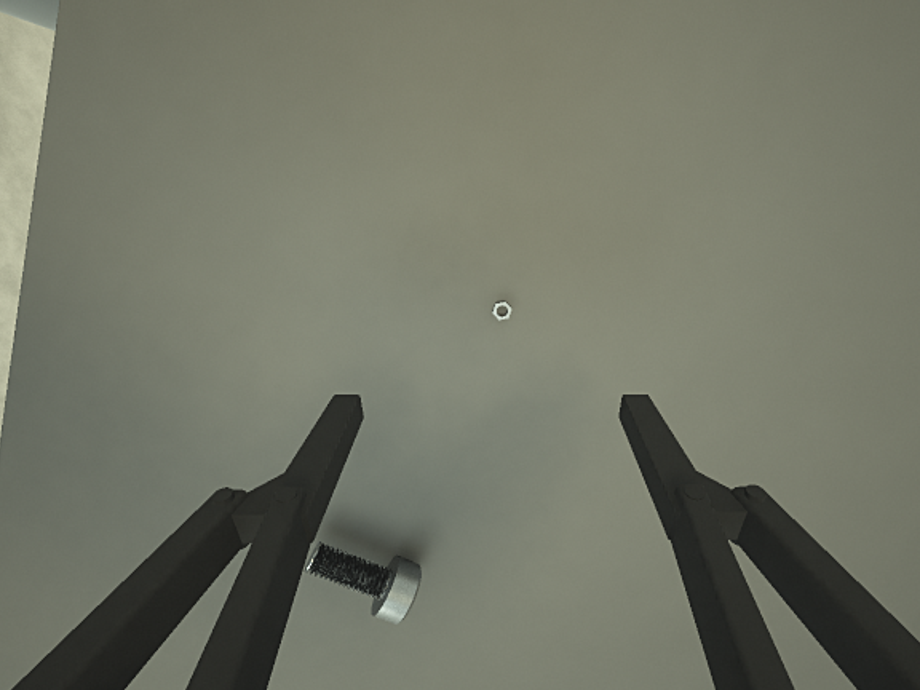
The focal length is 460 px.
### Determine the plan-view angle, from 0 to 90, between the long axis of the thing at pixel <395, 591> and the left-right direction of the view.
Approx. 30 degrees.

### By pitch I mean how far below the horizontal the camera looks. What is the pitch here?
Approx. 70 degrees.

